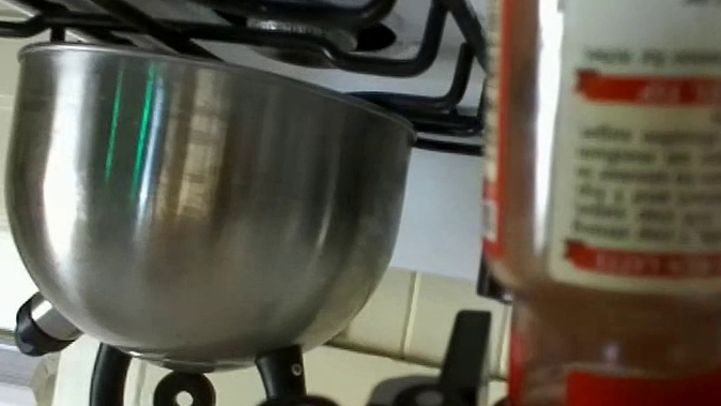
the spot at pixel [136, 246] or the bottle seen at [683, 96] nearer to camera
the bottle seen at [683, 96]
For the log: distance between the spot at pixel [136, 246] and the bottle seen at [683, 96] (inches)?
11.3 in
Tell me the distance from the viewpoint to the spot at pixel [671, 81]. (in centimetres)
9.3 cm
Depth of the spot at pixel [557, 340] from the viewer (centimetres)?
10.8 cm
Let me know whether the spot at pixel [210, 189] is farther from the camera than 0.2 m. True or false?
true
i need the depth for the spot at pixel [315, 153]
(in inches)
13.8 in
